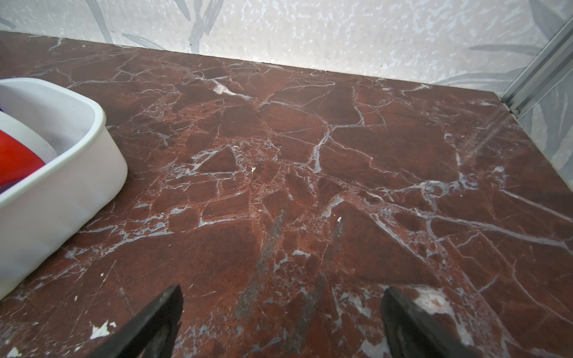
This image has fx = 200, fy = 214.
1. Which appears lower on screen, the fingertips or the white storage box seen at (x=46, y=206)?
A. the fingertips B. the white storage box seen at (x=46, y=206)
A. the fingertips
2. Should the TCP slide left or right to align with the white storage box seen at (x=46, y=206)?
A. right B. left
B. left
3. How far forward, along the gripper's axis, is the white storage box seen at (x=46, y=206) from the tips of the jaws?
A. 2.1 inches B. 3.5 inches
A. 2.1 inches
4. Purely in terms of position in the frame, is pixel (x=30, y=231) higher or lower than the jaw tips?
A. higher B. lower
A. higher
